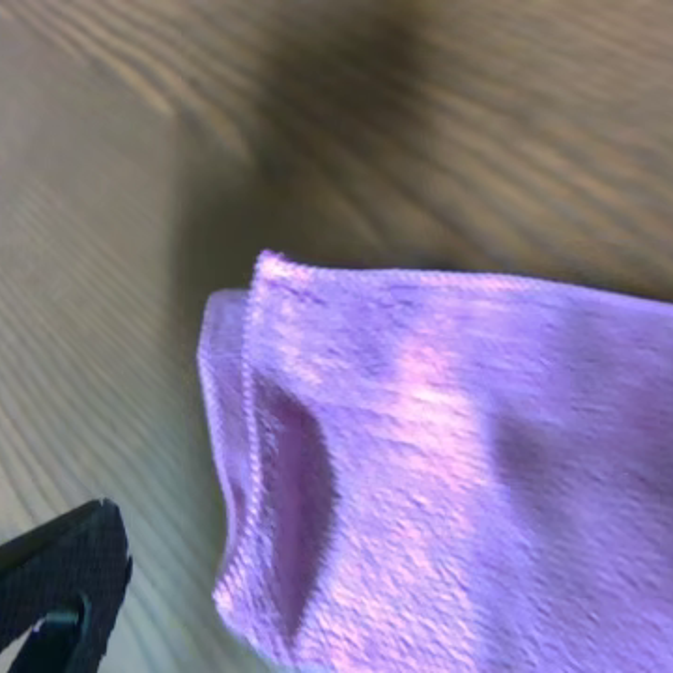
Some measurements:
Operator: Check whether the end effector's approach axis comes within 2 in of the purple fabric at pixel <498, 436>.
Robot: yes
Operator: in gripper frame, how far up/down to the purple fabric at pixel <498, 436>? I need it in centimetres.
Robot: down: 2.3
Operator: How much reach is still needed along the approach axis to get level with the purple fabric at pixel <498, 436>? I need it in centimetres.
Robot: 6.7
